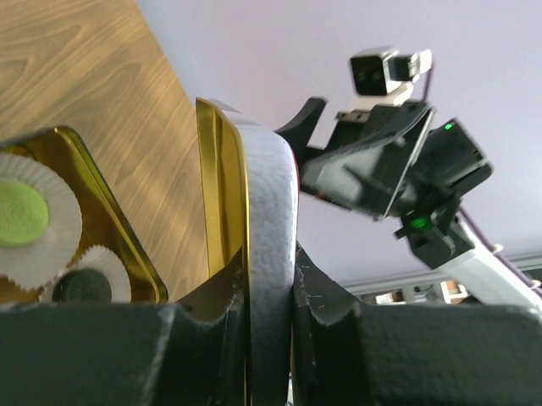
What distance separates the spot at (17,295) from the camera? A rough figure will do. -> 207 millimetres
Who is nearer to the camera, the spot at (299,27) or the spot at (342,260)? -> The spot at (299,27)
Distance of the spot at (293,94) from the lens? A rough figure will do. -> 615 millimetres
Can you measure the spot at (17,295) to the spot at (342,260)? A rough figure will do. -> 791 millimetres
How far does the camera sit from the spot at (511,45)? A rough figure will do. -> 541 millimetres
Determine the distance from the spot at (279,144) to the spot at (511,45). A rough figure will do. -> 639 millimetres
